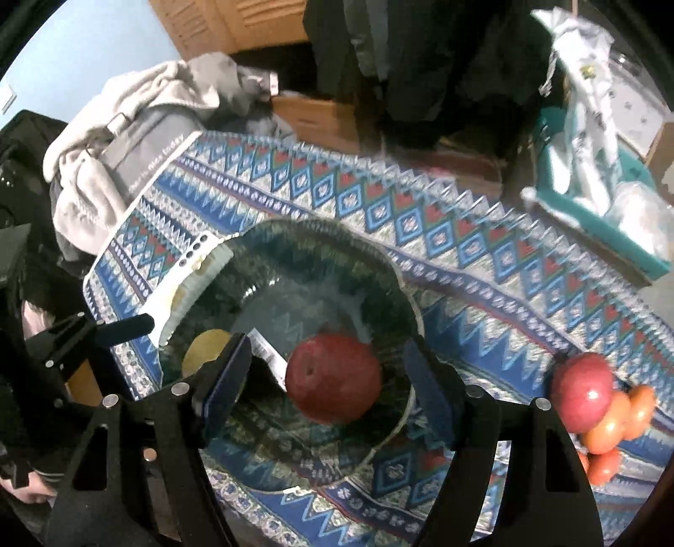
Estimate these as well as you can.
- the apple located at <334, 378> z distance from camera: 163 mm
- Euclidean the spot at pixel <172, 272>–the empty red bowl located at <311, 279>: No empty red bowl visible
- nearer of the bowl located at <319, 235> and the spot at pixel <322, 188>: The bowl located at <319, 235>
